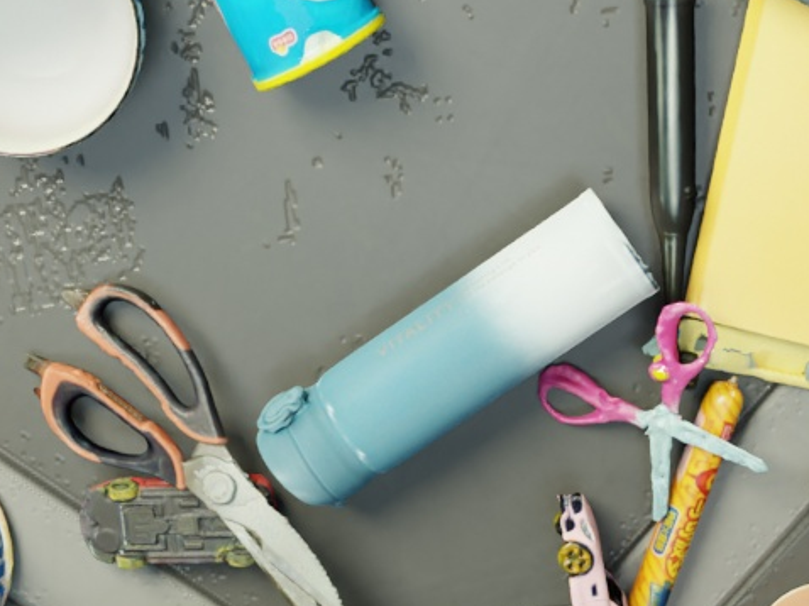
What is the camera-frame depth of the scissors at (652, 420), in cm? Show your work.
Edges: (673, 302), (756, 472)
Real span across the view ≈ 10.1 cm
Apparent span = √((756 - 673)² + (472 - 302)²) = 189 px
Focal length ≈ 1550 px
Distance from the camera = focal length · real span / apparent span = 1550 · 10.1 / 189 = 82.8 cm
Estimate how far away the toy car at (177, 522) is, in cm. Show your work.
Edges: (82, 533), (233, 533)
Real span across the view ≈ 8.2 cm
Apparent span = 233 - 82 = 151 px
Distance from the camera = focal length · real span / apparent span = 1550 · 8.2 / 151 = 84.2 cm
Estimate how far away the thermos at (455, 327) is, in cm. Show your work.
Edges: (270, 473), (627, 238)
Real span across the view ≈ 22.2 cm
Apparent span = √((627 - 270)² + (473 - 238)²) = 427 px
Distance from the camera = focal length · real span / apparent span = 1550 · 22.2 / 427 = 80.6 cm
